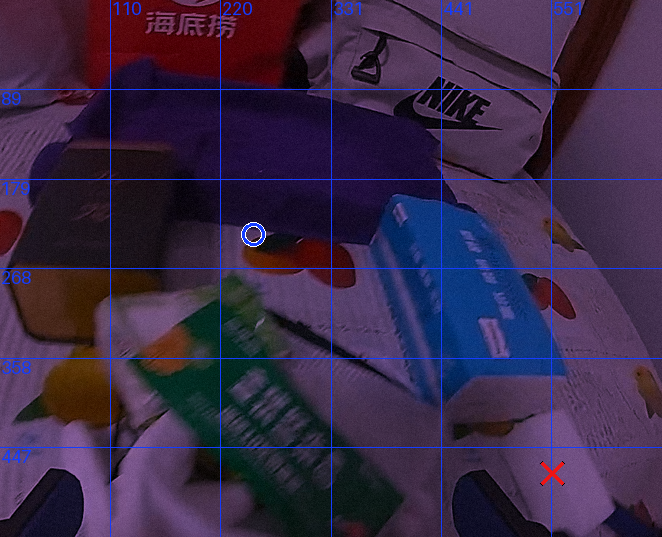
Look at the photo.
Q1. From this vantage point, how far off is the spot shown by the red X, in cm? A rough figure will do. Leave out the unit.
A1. 23

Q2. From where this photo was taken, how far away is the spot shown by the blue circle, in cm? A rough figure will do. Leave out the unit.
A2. 32

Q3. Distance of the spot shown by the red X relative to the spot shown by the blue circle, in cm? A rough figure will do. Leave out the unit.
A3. 26

